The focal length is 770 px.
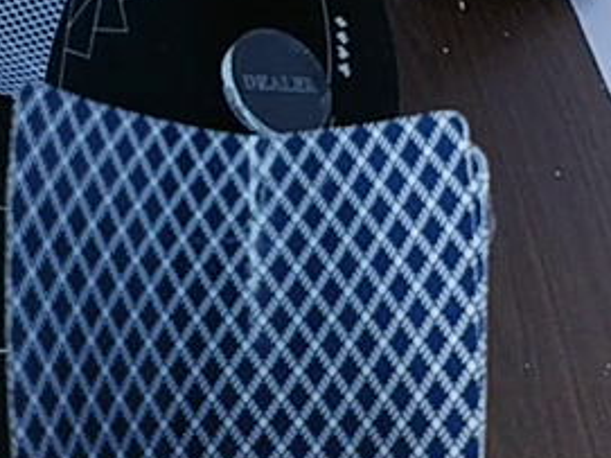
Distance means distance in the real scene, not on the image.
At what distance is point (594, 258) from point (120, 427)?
0.499 m

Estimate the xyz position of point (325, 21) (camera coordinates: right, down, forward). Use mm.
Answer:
(12, -117, 423)

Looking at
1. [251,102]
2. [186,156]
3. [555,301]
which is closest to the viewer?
[186,156]

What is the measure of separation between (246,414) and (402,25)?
0.420m

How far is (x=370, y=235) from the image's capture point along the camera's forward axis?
0.088m

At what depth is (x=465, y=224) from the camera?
0.283 feet

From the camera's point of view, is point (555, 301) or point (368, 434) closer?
point (368, 434)

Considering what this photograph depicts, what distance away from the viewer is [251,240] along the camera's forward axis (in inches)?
3.40

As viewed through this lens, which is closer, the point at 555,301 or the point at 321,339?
the point at 321,339

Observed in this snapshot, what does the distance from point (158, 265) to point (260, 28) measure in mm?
330

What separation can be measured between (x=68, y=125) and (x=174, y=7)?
0.304m

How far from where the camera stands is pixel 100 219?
76mm

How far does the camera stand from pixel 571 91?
1.899 ft

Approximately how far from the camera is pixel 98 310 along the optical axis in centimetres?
7.4

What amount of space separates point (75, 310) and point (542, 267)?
17.36 inches

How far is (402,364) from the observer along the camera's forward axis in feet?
0.279

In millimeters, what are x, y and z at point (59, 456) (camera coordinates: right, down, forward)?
(-23, 22, 69)

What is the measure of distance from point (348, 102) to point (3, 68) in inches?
7.47

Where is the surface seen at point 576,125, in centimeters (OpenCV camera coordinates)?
(20.9, -7.6, 56.4)

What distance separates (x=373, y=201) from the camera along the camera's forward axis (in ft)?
0.291

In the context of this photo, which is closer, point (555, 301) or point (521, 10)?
point (555, 301)

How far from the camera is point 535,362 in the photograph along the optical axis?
1.463ft

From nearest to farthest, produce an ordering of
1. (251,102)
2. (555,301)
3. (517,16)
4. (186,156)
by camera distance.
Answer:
1. (186,156)
2. (251,102)
3. (555,301)
4. (517,16)
